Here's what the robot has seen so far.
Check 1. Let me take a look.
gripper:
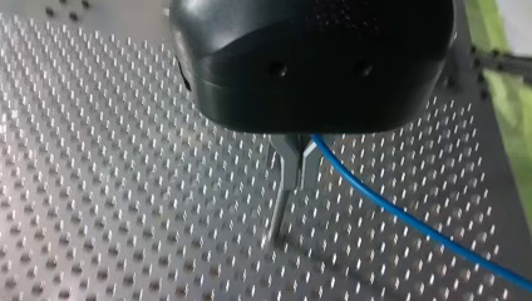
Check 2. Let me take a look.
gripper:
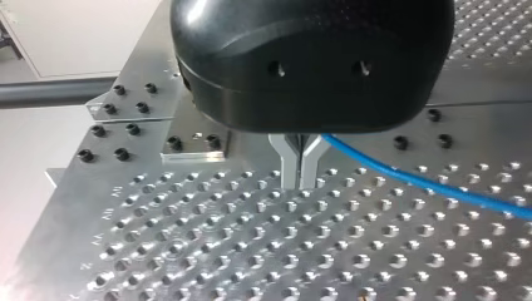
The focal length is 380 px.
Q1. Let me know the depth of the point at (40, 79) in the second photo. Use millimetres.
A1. Around 1731 millimeters.

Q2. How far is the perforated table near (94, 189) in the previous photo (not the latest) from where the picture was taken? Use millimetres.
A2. I'd say 330 millimeters.

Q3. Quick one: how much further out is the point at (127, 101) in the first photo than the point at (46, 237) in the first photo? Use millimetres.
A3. It's 93 millimeters farther away.

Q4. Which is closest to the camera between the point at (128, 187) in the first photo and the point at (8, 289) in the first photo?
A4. The point at (8, 289) in the first photo is nearer.

